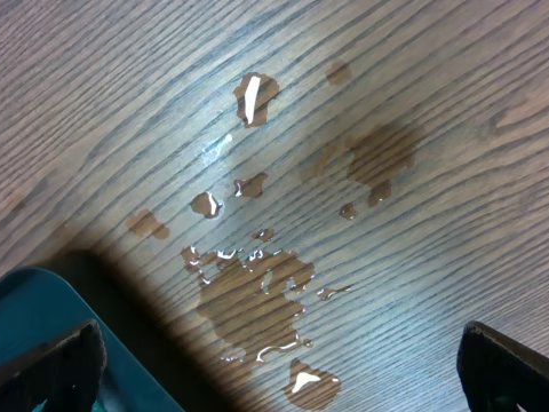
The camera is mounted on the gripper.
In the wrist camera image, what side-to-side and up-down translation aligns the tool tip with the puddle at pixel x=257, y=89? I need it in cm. left: 1.3, up: 4.3
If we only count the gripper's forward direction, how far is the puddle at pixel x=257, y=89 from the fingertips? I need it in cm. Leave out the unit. 14.7
